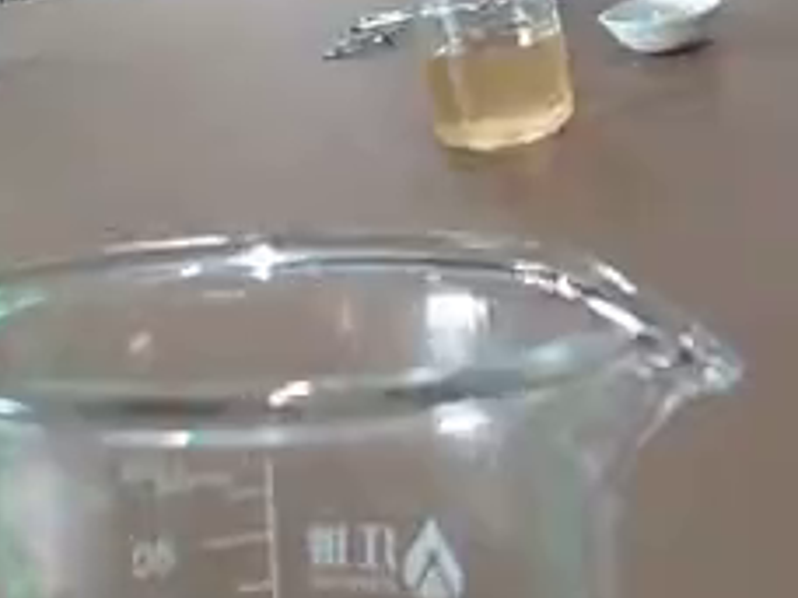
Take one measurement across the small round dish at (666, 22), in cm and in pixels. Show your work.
Real size ≈ 5.9 cm
Opposite edges: (609, 32), (716, 14)
Size in pixels = sqrt((716 - 609)^2 + (32 - 14)^2) = 109 px
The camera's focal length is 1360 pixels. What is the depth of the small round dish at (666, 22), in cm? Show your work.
Depth = focal length * real size / size in pixels = 1360 * 5.9 / 109 = 73.6 cm
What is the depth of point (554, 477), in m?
0.121
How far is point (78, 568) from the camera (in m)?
0.118
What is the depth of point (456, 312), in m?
0.175
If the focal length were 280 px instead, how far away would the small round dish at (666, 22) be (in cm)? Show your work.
Depth = focal length * real size / size in pixels = 280 * 5.9 / 109 = 15.2 cm
